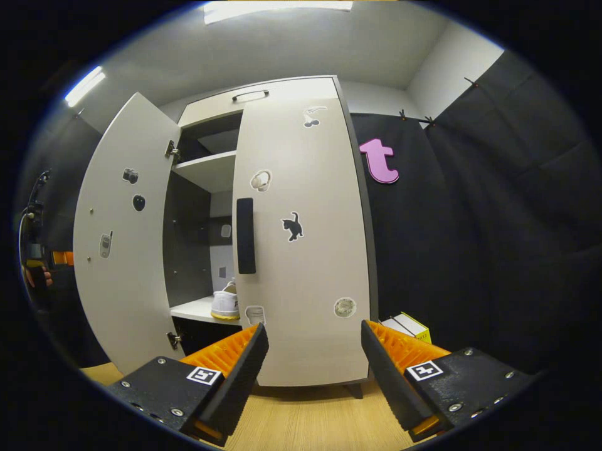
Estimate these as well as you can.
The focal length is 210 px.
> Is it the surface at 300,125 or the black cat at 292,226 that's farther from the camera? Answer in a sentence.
The farther one is the surface at 300,125.
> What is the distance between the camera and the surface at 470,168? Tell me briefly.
0.649 m, roughly.
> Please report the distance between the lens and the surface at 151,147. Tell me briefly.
Approximately 0.354 m.
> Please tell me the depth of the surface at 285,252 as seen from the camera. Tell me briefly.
Estimated at 0.261 m.
